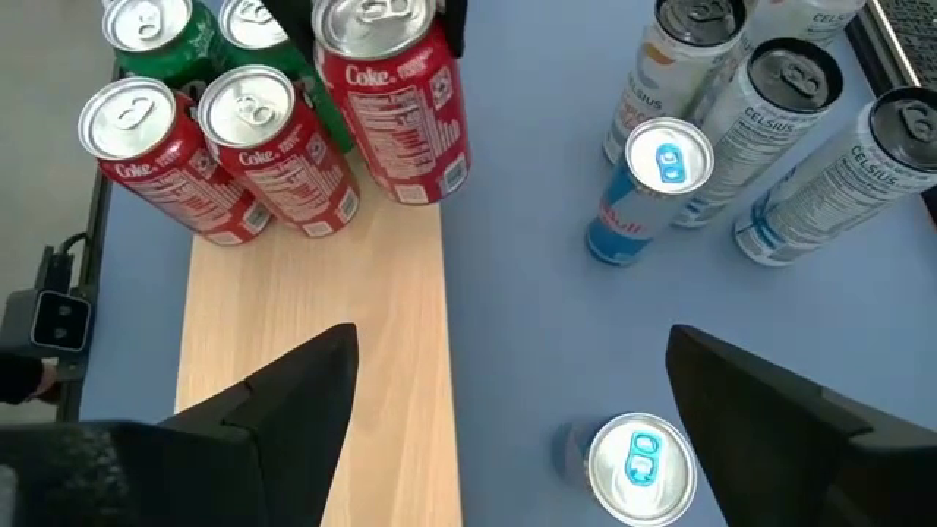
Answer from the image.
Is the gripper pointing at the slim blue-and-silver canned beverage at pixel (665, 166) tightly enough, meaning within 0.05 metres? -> No
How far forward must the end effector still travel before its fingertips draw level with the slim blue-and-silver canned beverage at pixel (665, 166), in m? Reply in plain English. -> Moving straight along its axis, the tool tip reaches the level of the slim blue-and-silver canned beverage at pixel (665, 166) after 0.186 metres.
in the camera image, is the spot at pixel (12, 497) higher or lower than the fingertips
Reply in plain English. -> The spot at pixel (12, 497) is lower in the camera image.
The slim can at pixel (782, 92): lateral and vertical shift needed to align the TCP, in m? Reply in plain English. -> Before approaching the slim can at pixel (782, 92), the arm must first move 0.165 metres right and 0.053 metres up.
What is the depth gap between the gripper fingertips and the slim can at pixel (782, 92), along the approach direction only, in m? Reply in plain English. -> Looking down the gripper's axis, the fingertips are behind the slim can at pixel (782, 92) by 0.190 metres.
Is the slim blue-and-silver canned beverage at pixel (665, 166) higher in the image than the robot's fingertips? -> Yes.
